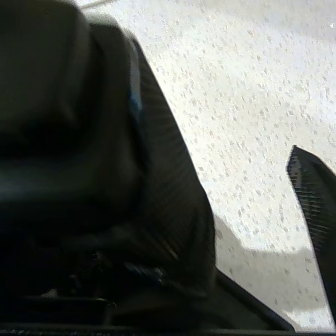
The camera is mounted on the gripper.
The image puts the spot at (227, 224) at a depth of 22 cm.
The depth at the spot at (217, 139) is 26 cm.
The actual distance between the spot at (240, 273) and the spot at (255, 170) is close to 8 cm.
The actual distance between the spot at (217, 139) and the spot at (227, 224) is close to 8 cm.
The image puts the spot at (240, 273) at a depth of 20 cm.
